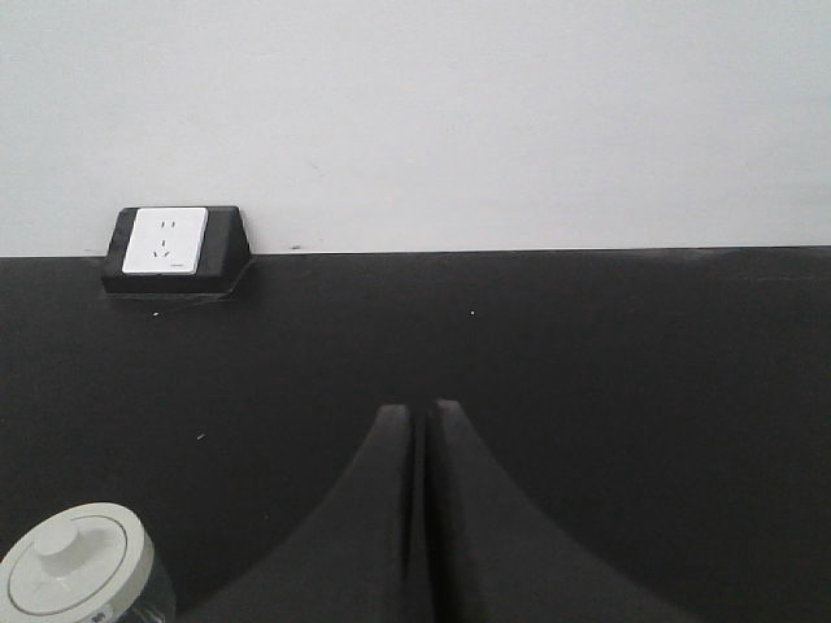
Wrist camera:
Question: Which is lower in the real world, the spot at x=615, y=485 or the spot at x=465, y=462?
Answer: The spot at x=615, y=485.

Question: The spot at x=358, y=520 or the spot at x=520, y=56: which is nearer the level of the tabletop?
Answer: The spot at x=520, y=56.

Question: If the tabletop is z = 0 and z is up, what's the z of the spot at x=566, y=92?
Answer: ~182 millimeters.

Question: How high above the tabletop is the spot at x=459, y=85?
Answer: ~194 millimeters.

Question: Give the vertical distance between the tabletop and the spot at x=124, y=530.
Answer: ~80 millimeters.

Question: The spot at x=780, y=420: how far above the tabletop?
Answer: ~0 millimeters.

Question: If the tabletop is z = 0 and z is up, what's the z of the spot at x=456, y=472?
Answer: ~306 millimeters.

